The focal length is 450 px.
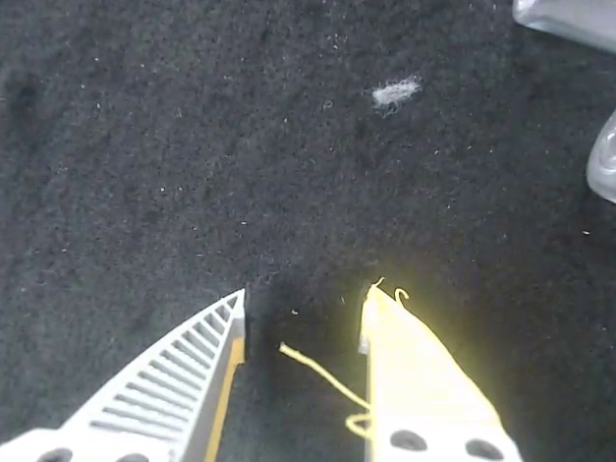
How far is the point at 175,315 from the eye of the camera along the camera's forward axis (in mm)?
161

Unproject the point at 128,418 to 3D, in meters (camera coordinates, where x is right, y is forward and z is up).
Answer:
(-0.031, 0.078, -0.033)

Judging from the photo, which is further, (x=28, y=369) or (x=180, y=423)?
(x=28, y=369)

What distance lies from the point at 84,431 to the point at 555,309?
0.146m

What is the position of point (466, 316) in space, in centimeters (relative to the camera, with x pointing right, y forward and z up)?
(5.4, 15.6, -2.9)

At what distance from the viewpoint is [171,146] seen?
16.3cm

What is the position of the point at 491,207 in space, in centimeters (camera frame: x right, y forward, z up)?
(6.4, 15.7, 0.8)

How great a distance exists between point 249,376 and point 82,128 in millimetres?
111

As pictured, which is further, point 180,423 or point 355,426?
point 355,426

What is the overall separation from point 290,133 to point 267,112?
1.1cm

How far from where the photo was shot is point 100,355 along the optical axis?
161 mm

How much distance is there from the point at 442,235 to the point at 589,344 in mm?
60

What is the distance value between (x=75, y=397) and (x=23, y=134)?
10.0 centimetres

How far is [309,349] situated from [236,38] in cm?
11.5

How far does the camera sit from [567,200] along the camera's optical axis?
15.6cm

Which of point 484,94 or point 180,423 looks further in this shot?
point 484,94

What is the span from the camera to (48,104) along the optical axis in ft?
0.545

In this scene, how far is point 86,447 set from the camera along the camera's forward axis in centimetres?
6.6

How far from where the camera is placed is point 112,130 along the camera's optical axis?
0.540 feet

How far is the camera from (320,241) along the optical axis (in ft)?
0.523

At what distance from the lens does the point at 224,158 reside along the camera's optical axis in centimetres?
16.2
